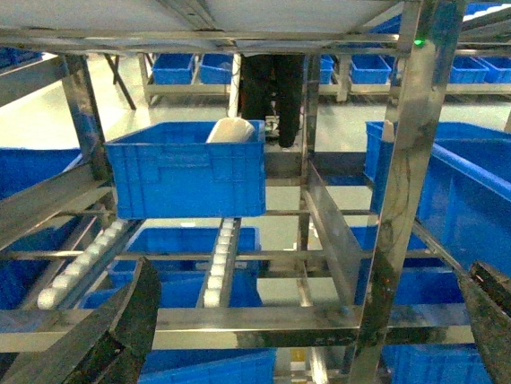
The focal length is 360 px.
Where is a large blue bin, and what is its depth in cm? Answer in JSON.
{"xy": [170, 175], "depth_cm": 73.7}
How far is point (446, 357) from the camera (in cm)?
73.1
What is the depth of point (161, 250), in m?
1.343
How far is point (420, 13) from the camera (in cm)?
28.3
